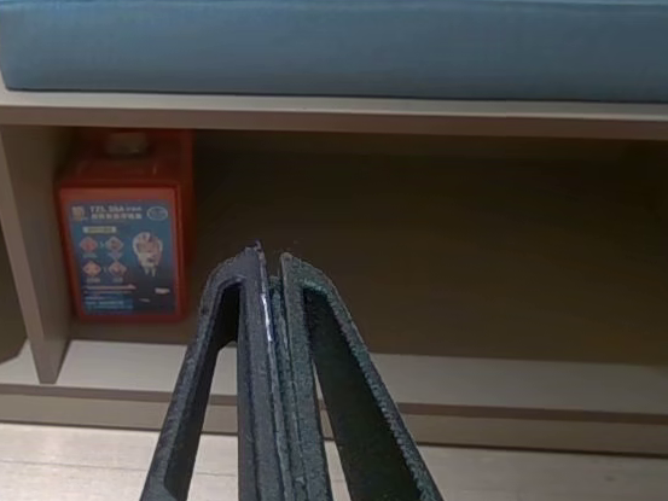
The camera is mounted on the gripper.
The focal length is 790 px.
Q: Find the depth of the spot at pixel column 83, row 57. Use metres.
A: The spot at pixel column 83, row 57 sits about 0.636 metres away.
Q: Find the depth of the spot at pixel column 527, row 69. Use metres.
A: The spot at pixel column 527, row 69 sits about 0.676 metres away.
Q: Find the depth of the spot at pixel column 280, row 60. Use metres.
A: The spot at pixel column 280, row 60 sits about 0.652 metres away.
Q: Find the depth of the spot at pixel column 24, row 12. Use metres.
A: The spot at pixel column 24, row 12 sits about 0.611 metres away.
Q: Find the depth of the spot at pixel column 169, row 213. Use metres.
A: The spot at pixel column 169, row 213 sits about 0.850 metres away.
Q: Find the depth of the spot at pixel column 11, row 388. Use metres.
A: The spot at pixel column 11, row 388 sits about 0.845 metres away.
